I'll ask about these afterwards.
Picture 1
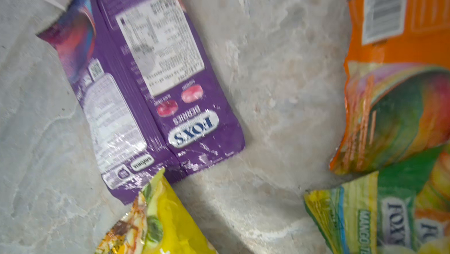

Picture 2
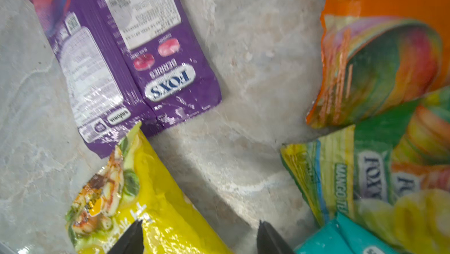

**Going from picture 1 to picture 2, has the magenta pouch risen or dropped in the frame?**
risen

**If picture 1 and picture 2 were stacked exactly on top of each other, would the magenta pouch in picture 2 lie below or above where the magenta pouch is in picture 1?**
above

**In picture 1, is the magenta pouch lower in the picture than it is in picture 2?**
yes

